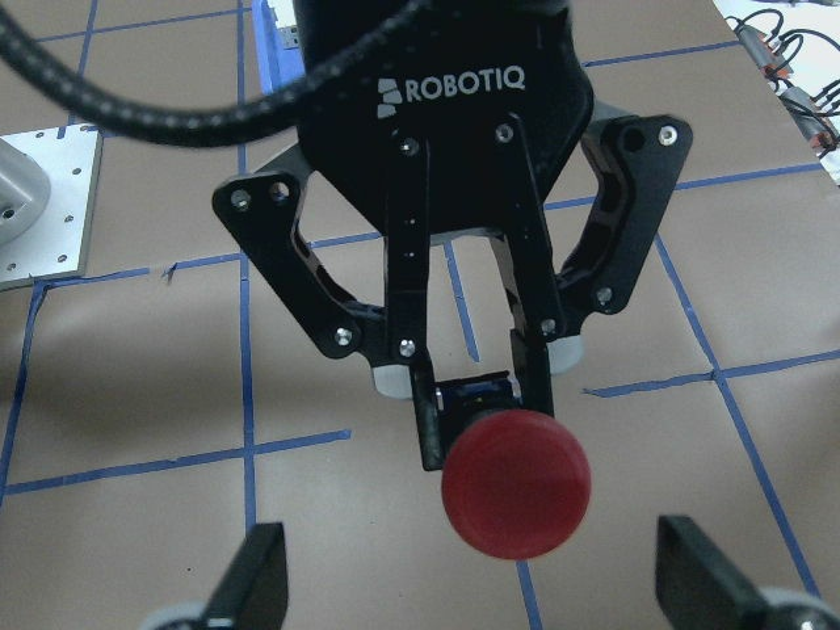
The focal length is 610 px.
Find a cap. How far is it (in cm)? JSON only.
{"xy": [515, 483], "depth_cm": 16.3}
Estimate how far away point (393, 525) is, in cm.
55.9
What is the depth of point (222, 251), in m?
0.725
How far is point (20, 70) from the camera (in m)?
0.125
